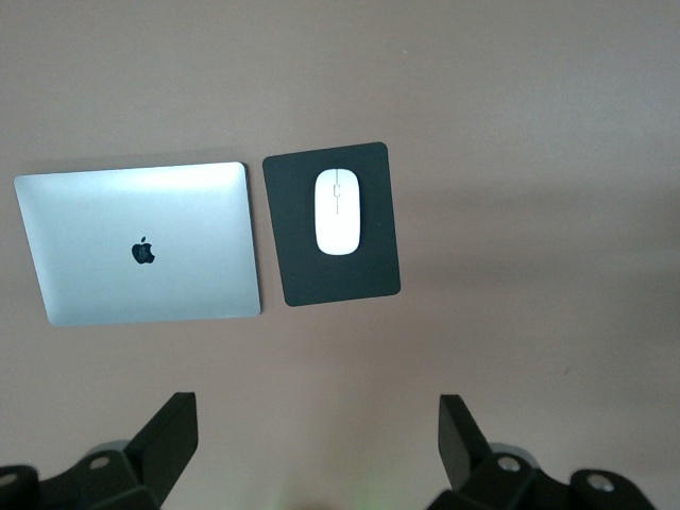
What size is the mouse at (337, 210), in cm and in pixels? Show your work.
True span ≈ 11.1 cm
Endpoints: (337, 169), (337, 255)
Span in the image = 255 − 169 = 86 px
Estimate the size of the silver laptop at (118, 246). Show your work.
True span ≈ 30.4 cm
Endpoints: (32, 252), (251, 238)
Span in the image = √((251 − 32)² + (252 − 238)²) = 219 px
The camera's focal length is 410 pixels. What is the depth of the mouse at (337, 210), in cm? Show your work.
Depth = focal length × true span / span in the image = 410 × 11.1 / 86 = 52.9 cm
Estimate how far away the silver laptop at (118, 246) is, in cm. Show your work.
Depth = focal length × true span / span in the image = 410 × 30.4 / 219 = 56.9 cm
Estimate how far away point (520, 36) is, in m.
0.50
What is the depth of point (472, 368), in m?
0.61
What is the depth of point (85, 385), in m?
0.61
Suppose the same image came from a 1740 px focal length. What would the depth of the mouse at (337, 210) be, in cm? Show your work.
Depth = focal length × true span / span in the image = 1740 × 11.1 / 86 = 224.6 cm
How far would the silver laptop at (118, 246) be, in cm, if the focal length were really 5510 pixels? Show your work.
Depth = focal length × true span / span in the image = 5510 × 30.4 / 219 = 764.9 cm
